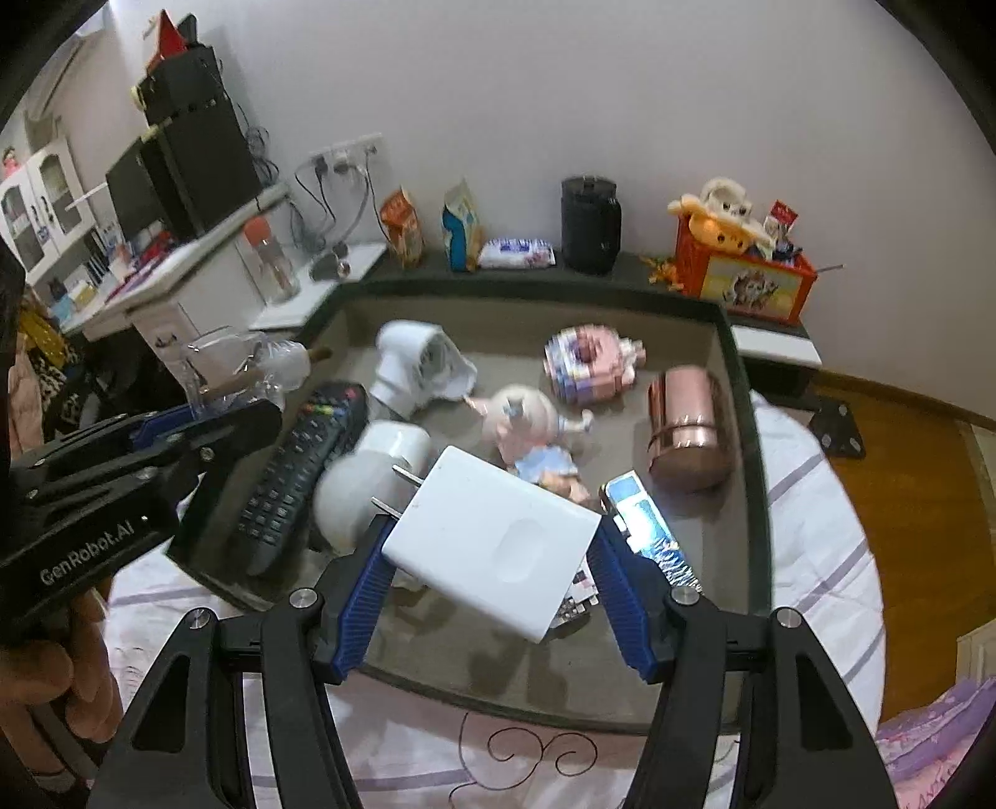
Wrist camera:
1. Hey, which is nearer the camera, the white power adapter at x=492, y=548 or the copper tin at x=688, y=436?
The white power adapter.
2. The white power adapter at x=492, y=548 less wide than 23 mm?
Nope.
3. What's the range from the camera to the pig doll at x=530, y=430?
18.5 cm.
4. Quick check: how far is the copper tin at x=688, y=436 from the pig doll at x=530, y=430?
7.7 cm.
